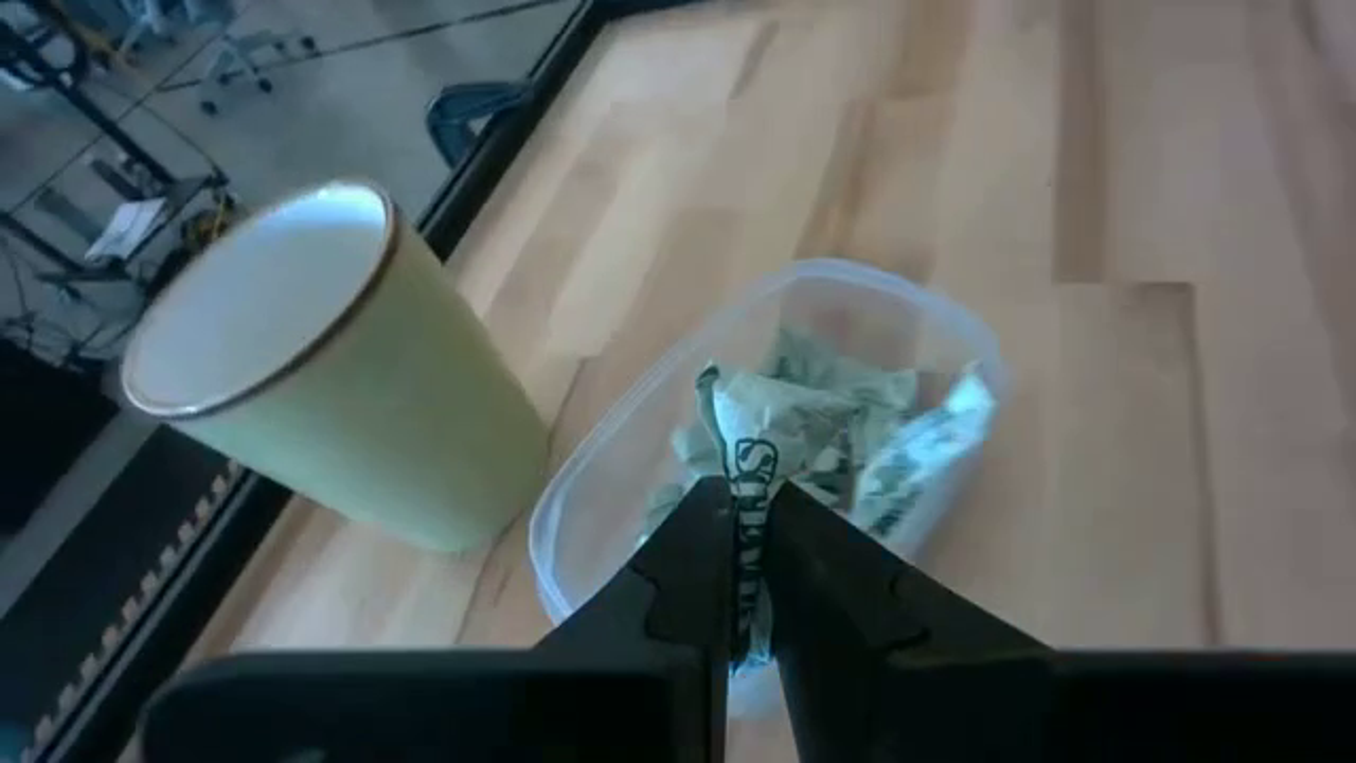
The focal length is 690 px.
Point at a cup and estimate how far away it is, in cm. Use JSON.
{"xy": [312, 359], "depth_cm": 18.1}
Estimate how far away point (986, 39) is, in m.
0.354
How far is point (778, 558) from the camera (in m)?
0.087
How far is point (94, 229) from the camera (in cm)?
258.5
